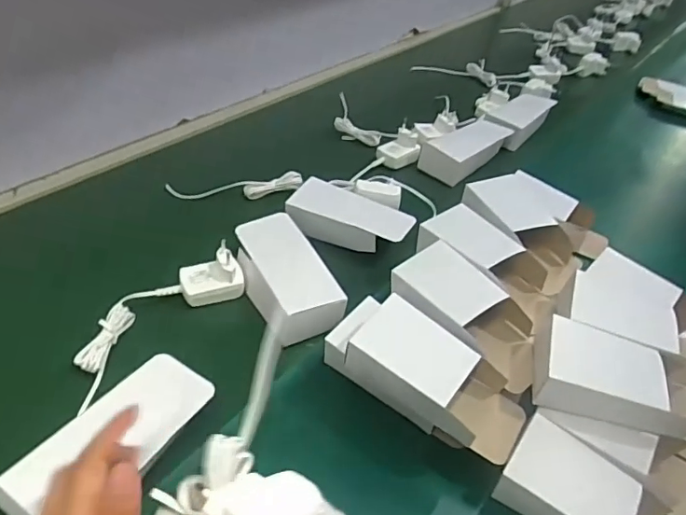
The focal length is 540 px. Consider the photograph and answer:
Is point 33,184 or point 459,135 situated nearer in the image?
point 33,184

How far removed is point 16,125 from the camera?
2.299 ft

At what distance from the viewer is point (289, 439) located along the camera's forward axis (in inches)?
18.51

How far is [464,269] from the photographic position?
49.0cm

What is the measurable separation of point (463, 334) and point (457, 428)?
0.253 ft

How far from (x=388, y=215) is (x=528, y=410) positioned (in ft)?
0.890

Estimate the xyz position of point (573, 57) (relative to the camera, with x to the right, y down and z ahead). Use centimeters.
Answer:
(57.0, -49.4, 133.5)

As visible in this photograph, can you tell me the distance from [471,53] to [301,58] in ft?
1.858

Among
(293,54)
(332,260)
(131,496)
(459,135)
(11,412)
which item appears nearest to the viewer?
(131,496)

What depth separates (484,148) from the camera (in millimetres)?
765

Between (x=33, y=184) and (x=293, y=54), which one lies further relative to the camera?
(x=293, y=54)

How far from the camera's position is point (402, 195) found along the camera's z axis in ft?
2.275

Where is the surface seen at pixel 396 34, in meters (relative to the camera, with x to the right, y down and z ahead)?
(0.123, -0.509, 1.237)

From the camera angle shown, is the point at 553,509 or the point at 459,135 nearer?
the point at 553,509

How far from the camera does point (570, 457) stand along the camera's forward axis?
40.5 cm

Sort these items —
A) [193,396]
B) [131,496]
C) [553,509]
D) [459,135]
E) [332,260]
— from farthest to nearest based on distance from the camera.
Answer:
[459,135] → [332,260] → [193,396] → [553,509] → [131,496]

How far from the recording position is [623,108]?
3.825 feet

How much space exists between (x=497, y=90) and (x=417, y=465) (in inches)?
28.60

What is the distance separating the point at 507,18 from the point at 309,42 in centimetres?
71.2

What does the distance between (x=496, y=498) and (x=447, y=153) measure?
48.6 cm

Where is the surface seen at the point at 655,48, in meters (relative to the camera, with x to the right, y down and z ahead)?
(0.781, -0.521, 1.350)

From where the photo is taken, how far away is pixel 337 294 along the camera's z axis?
521 mm

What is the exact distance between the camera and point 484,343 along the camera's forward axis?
0.490 metres
